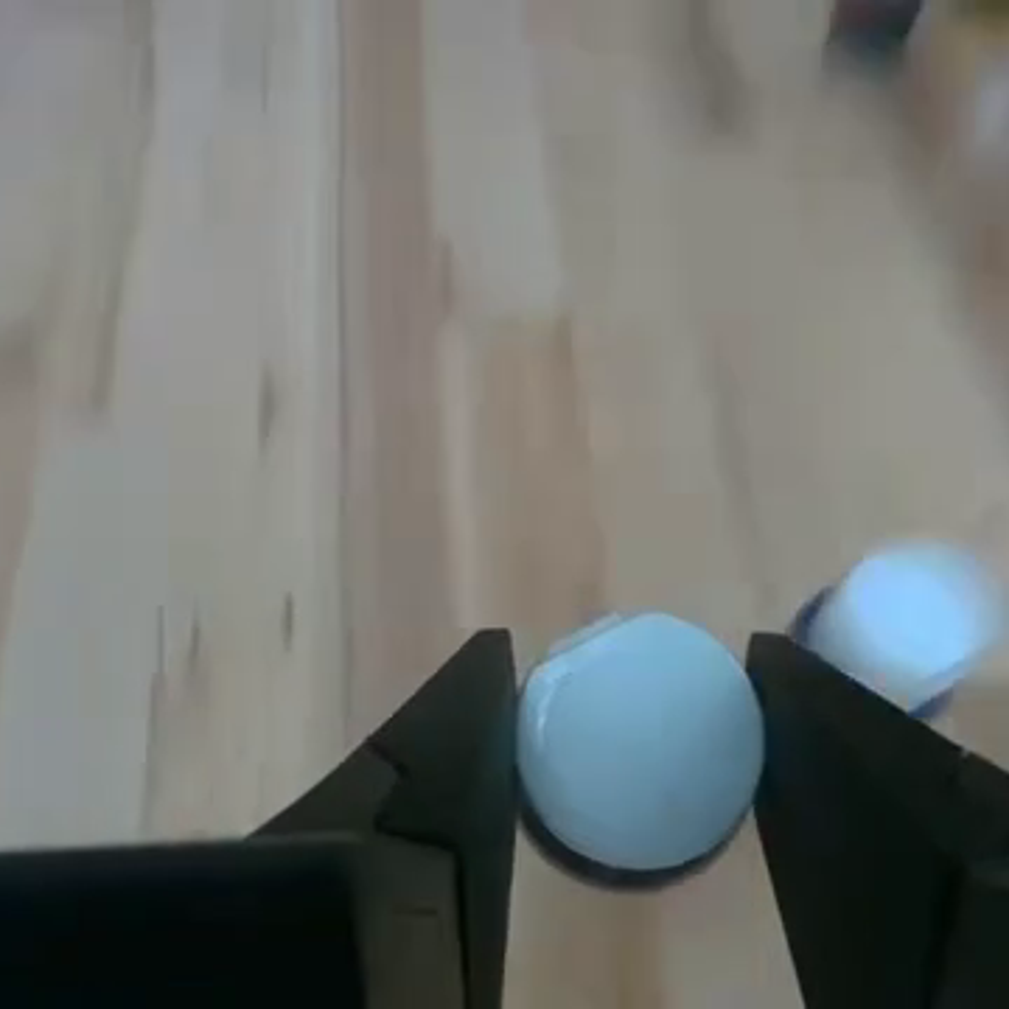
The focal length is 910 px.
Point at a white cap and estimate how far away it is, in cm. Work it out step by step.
Pixel: (643, 727)
Endpoints: (639, 615), (639, 870)
Span in the image = 870 - 615 = 255 px
Actual span ≈ 2.5 cm
Distance = focal length · actual span / span in the image = 910 · 2.5 / 255 = 8.9 cm
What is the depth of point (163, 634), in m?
0.26
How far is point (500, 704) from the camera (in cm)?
8.6
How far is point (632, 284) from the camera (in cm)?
32.3
